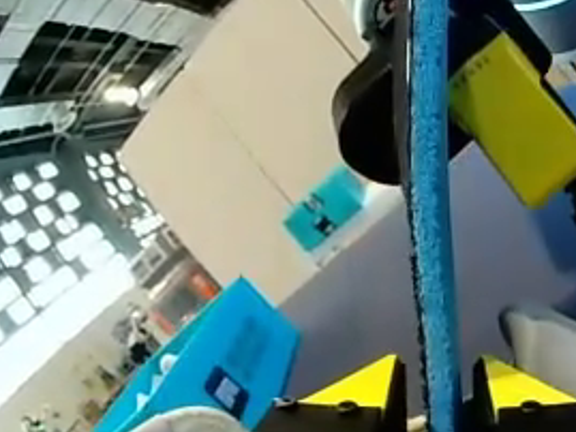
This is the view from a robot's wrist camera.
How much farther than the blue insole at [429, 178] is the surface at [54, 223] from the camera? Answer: The surface at [54, 223] is farther by 22.7 ft.
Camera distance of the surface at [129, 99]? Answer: I'd say 23.9 ft.
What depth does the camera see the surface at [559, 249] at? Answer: It's 1.1 ft away.
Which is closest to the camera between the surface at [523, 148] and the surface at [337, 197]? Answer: Closer: the surface at [523, 148]
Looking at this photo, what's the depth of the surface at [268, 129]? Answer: Depth: 7.7 ft.
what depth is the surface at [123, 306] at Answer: Depth: 23.0 ft.
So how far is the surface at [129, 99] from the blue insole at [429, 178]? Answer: It's about 26.1 ft.
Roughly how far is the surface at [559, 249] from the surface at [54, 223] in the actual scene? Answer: I get 26.0 ft.
